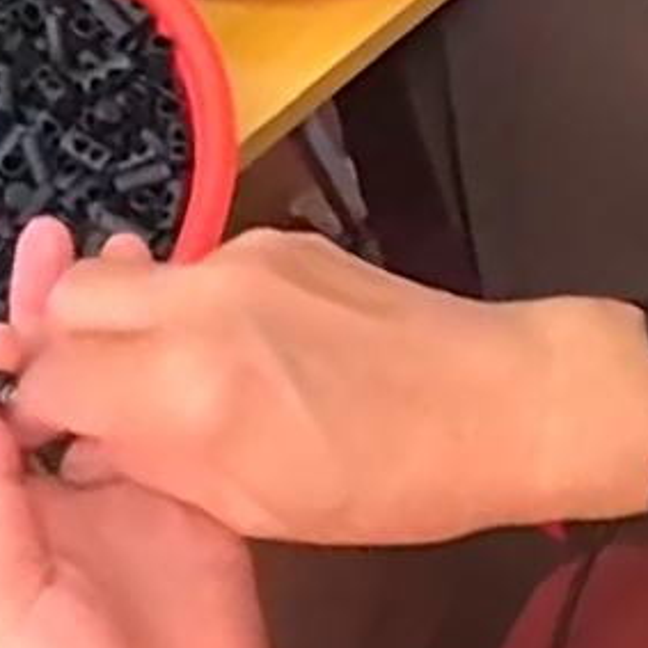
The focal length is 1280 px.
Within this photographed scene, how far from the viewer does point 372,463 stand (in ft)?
0.947

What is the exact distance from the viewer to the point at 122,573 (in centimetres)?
32.9

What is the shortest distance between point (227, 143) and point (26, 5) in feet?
0.298

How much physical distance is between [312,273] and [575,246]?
8.90 inches

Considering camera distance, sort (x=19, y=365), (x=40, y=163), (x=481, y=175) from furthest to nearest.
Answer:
(x=481, y=175)
(x=40, y=163)
(x=19, y=365)

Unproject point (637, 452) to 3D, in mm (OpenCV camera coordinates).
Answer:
(72, 29, 292)

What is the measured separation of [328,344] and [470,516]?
0.180 ft

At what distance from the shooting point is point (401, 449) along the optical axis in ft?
0.949

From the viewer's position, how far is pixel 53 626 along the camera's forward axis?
11.77 inches

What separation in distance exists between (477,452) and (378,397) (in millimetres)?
26

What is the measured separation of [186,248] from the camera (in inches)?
15.82

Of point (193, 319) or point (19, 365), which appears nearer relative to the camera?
point (193, 319)

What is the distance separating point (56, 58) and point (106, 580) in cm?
19.5

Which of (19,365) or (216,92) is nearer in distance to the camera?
(19,365)

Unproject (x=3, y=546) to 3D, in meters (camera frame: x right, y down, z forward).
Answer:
(-0.073, 0.051, 0.304)

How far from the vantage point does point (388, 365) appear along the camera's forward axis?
0.289m

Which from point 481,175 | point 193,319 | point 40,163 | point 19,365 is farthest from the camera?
point 481,175

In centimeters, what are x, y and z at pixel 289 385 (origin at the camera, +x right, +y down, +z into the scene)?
(-0.7, 1.3, 28.1)

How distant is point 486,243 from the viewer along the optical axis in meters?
0.525

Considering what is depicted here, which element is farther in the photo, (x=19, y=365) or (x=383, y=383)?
(x=19, y=365)

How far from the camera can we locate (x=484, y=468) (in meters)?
0.293

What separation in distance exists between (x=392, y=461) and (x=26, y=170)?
19.1 cm

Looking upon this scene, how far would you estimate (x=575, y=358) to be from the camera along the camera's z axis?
0.972 feet
